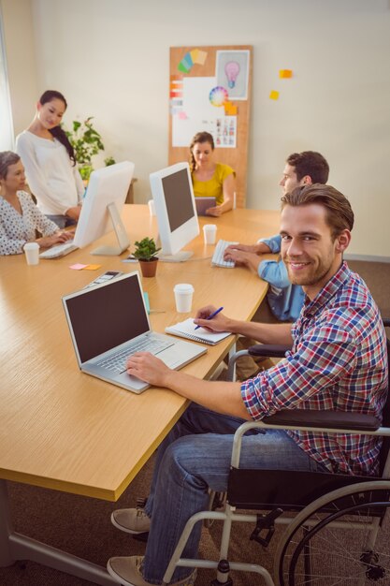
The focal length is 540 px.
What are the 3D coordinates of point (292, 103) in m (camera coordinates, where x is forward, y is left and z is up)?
(4.91, -0.88, 1.72)

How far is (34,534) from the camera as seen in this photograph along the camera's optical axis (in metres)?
1.91

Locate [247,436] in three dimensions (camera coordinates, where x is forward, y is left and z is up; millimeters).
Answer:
(1479, -143, -393)

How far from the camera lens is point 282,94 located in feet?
16.1

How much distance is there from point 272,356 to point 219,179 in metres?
2.32

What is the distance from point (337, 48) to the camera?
4.66 metres

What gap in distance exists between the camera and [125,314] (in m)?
1.70

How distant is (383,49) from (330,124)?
728mm

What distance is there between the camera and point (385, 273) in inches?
189

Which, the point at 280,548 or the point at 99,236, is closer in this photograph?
the point at 280,548

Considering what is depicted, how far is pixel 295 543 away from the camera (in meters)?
1.88

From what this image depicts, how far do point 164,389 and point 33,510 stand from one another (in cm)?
91

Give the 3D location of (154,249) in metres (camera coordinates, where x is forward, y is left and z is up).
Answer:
(2.39, 0.18, 0.19)

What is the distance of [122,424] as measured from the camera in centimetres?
134

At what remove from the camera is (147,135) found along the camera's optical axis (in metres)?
5.39

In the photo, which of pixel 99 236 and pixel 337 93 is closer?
pixel 99 236

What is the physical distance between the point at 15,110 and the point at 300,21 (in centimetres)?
272

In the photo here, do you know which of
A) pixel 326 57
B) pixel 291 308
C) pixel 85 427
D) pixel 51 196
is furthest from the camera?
pixel 326 57

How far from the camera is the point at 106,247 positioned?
286 cm

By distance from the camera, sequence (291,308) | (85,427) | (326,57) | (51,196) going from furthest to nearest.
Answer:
1. (326,57)
2. (51,196)
3. (291,308)
4. (85,427)

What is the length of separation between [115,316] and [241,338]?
105 cm

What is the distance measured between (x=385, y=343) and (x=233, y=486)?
21.2 inches

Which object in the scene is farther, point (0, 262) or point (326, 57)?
point (326, 57)
